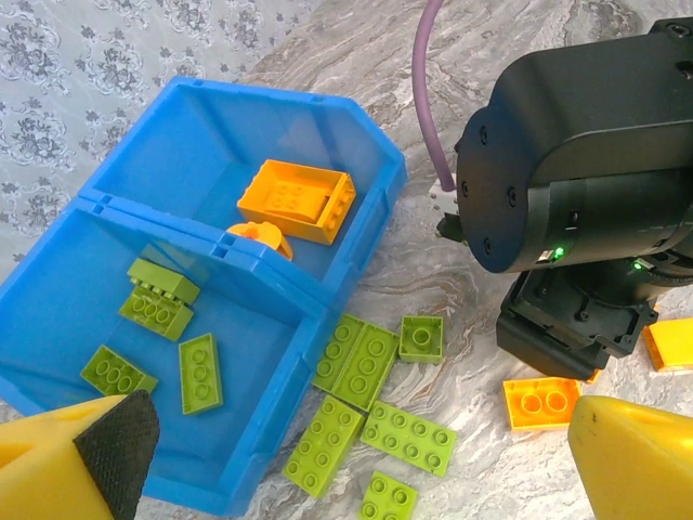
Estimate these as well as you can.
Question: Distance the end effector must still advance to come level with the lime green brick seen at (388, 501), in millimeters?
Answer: approximately 115mm

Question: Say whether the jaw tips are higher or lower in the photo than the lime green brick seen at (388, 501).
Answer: higher

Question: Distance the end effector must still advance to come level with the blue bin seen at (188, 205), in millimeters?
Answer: approximately 370mm

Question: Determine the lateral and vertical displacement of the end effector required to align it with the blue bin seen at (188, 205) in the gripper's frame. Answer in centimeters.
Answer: left 18.2cm, down 7.2cm

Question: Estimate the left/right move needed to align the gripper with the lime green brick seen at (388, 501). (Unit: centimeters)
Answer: right 2.1cm

